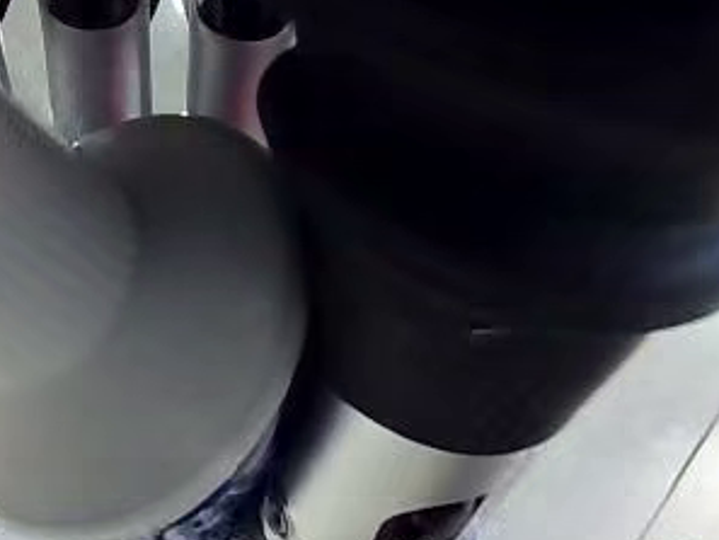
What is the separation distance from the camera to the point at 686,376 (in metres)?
0.95

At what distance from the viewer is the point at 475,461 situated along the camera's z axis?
8.2cm

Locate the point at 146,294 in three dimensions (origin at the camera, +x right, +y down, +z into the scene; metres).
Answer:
(-0.021, 0.002, 0.070)

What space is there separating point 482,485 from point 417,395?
0.067 feet

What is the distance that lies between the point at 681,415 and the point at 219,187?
968 mm

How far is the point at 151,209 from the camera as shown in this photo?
0.07 metres

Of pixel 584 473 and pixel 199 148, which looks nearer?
pixel 199 148

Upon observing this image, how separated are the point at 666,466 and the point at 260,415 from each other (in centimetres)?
94.3

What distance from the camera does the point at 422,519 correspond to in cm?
9.3

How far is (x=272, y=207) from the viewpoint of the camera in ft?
0.25

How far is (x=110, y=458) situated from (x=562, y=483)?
803mm

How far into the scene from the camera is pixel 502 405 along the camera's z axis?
74 millimetres

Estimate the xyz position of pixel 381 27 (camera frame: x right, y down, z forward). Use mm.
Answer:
(1, -19, 58)

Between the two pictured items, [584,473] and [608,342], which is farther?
[584,473]

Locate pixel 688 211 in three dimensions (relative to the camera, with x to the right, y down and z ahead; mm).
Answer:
(27, -5, 64)

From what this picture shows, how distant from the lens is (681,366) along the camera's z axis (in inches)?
37.35

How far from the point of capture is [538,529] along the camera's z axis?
782 mm

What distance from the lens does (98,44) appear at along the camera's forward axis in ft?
0.38

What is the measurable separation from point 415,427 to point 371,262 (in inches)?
0.81
